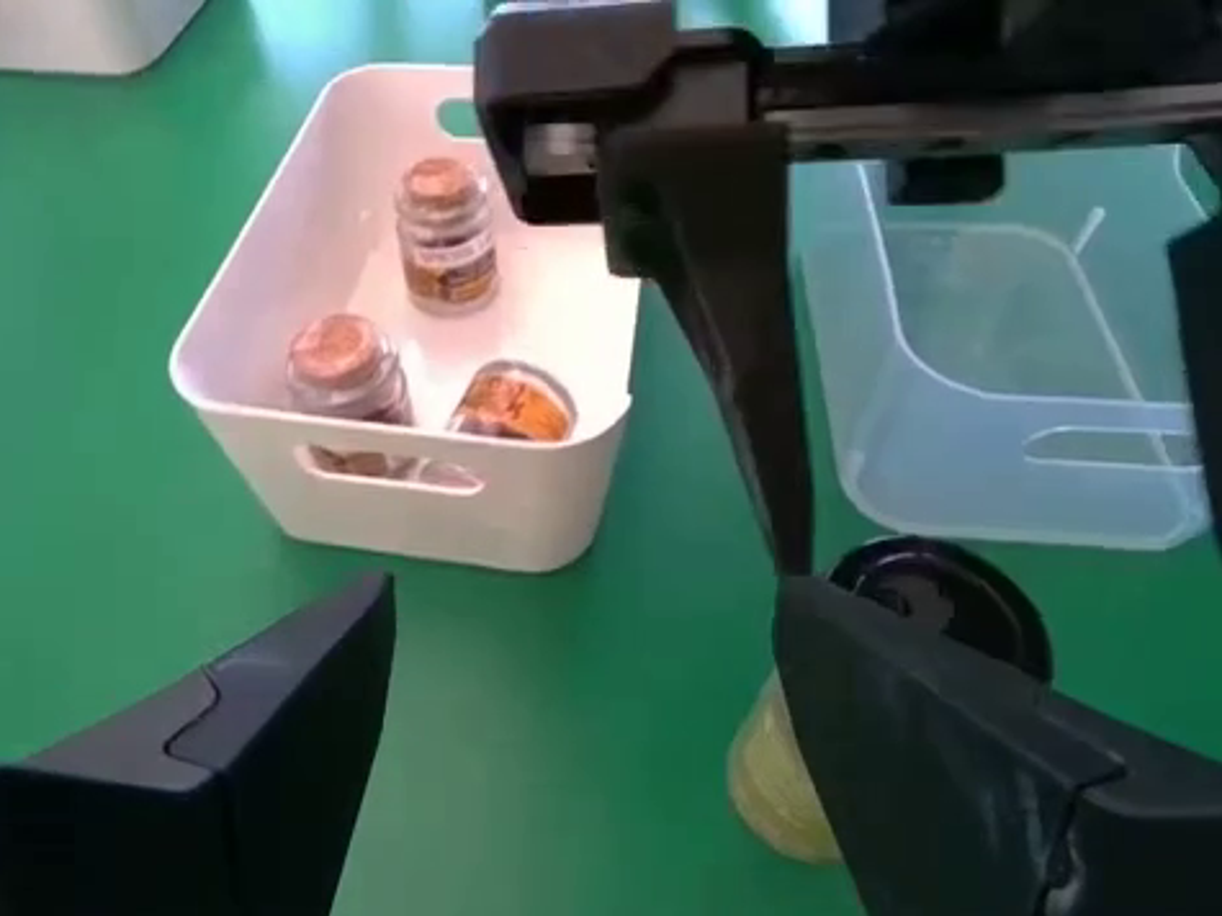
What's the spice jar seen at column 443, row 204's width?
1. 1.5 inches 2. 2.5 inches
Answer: 1. 1.5 inches
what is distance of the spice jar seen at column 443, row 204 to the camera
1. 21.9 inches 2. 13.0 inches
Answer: 2. 13.0 inches
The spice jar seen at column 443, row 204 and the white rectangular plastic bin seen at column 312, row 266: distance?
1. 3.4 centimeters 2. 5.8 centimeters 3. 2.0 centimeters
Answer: 2. 5.8 centimeters
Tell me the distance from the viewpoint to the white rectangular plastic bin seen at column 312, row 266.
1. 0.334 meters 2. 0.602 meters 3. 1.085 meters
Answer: 1. 0.334 meters
